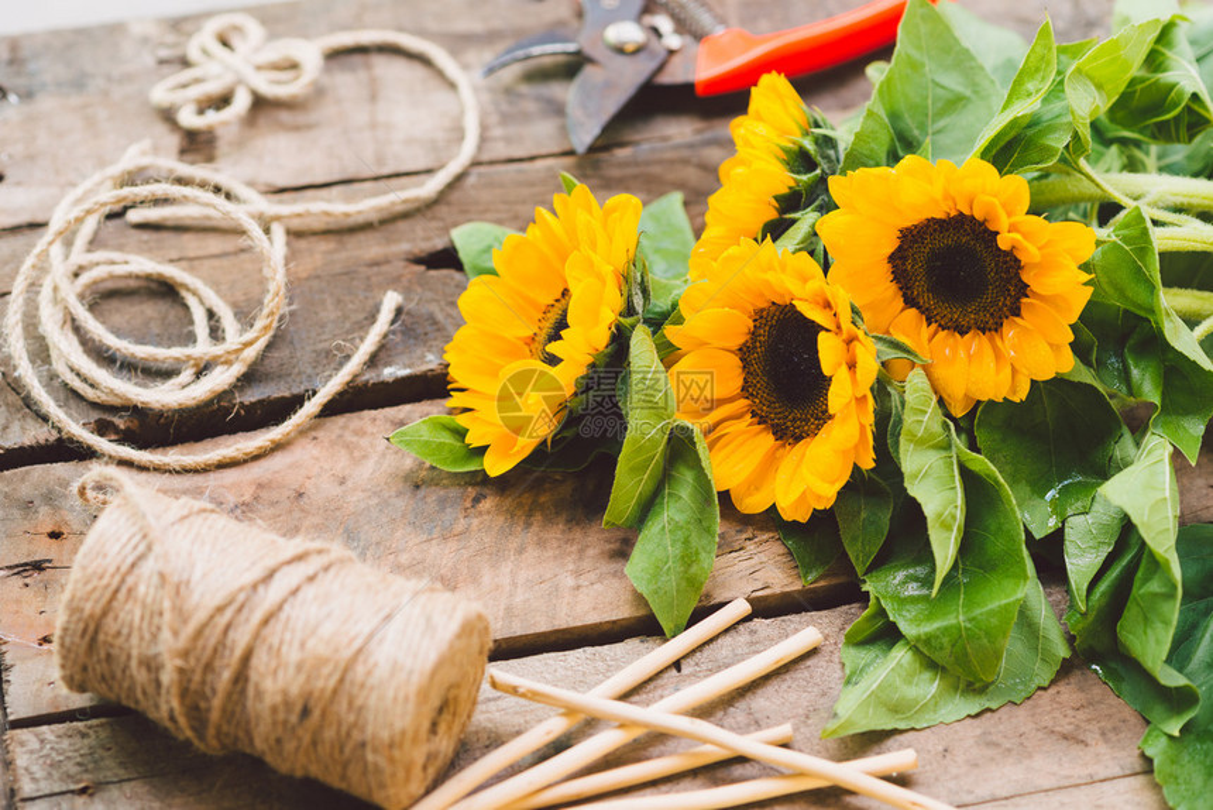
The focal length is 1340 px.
Would you say the twine bow knot or the sunflower @ (539,323) is farther from the camera? the twine bow knot
Width across the dark sunflower center @ (958,274), please. Measure in centimetres. Roughly is fine. approximately 5 centimetres
Need depth of the dark sunflower center @ (958,274) from the camera. Measure in centimetres. Roughly is fine. approximately 51 centimetres
How far into the scene is the green leaf @ (1162,558), counting from the camera in centimetres? Roughly is fine. approximately 48 centimetres
What's the span of the sunflower @ (539,323) along its longest direction in centimetres? Roughly is fine. approximately 12 centimetres
How long does the twine bow knot measure from end to end in centimetres? Roughly is fine. approximately 9 centimetres
